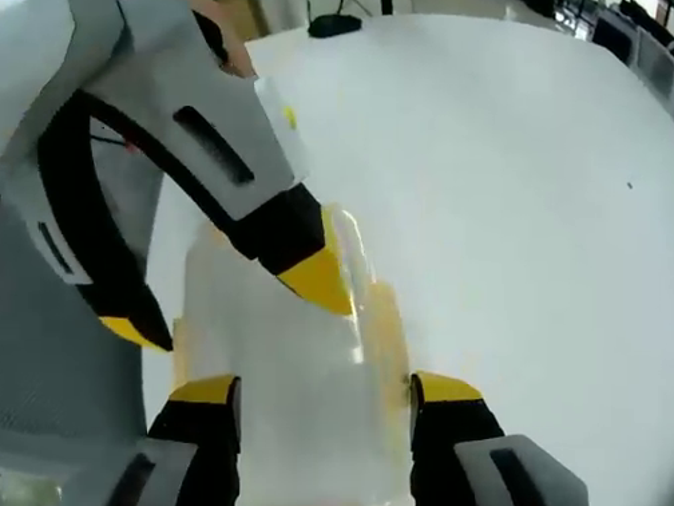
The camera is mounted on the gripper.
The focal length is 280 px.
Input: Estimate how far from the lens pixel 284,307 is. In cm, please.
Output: 22
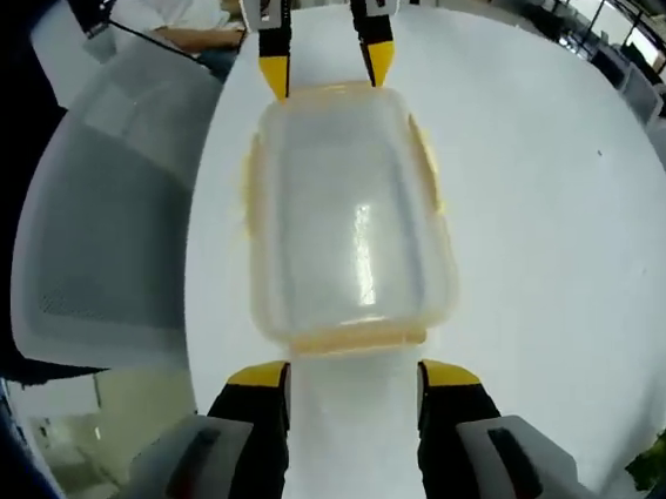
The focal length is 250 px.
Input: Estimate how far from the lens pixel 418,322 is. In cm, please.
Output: 18
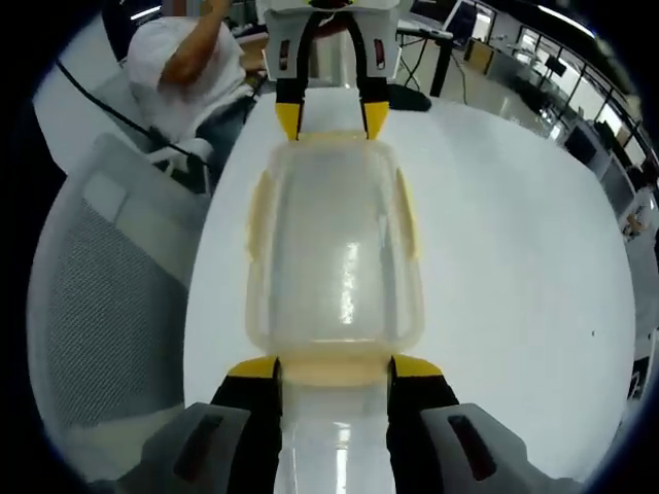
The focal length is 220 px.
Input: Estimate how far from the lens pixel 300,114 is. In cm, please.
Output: 16
